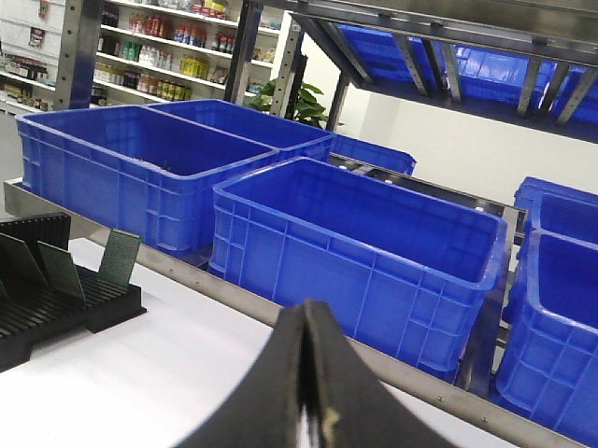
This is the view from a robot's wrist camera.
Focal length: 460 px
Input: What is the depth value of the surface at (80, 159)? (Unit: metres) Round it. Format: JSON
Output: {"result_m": 0.83}
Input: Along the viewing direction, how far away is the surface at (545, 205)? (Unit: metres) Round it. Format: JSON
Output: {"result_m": 1.08}
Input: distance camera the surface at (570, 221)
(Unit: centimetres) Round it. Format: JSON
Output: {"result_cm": 106}
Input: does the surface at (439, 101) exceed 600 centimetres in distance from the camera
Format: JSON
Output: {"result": false}
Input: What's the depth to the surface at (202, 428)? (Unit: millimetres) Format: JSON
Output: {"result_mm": 67}
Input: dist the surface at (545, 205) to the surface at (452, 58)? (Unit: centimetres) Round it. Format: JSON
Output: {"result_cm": 87}
